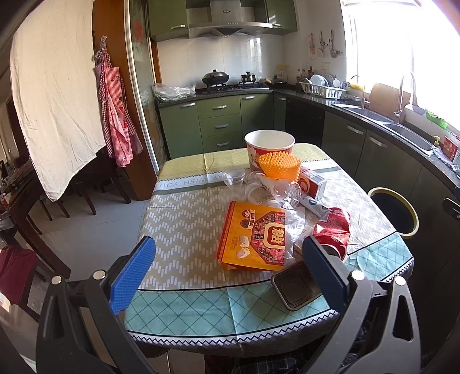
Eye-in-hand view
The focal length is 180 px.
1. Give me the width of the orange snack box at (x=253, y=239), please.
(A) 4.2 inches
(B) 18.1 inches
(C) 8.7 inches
(A)
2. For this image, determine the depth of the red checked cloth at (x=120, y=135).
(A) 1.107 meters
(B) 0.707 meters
(A)
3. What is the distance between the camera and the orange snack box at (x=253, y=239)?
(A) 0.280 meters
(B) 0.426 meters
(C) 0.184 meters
(A)
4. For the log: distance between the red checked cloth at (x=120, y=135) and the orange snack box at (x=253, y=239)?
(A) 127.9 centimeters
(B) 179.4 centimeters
(A)
